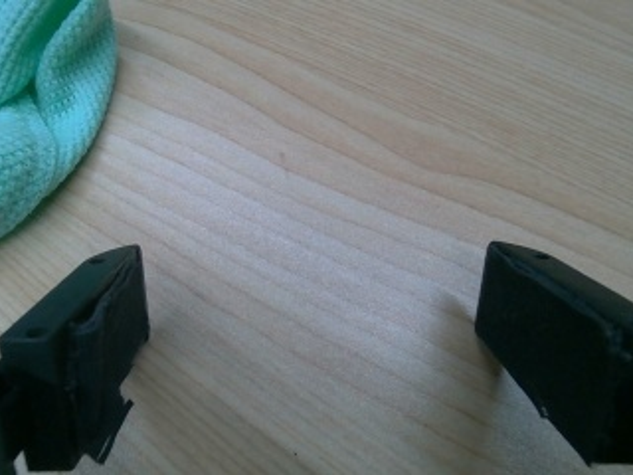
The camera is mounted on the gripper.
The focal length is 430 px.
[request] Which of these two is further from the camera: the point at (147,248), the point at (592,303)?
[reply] The point at (147,248)
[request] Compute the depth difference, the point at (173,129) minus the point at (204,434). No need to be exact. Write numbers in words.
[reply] Four centimetres
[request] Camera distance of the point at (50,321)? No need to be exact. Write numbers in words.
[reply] Six centimetres
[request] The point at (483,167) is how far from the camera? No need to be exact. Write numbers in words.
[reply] Thirteen centimetres
